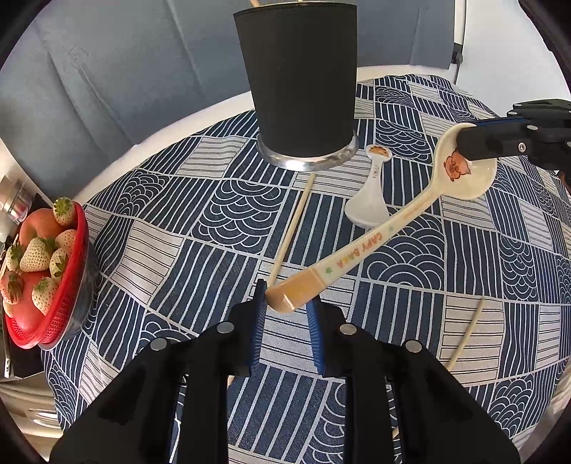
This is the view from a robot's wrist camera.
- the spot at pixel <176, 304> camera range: 15.3 cm
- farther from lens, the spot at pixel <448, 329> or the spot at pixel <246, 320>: The spot at pixel <448, 329>
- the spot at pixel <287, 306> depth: 10.5 cm
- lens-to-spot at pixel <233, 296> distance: 15.4 cm
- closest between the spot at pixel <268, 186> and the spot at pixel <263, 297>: The spot at pixel <263, 297>
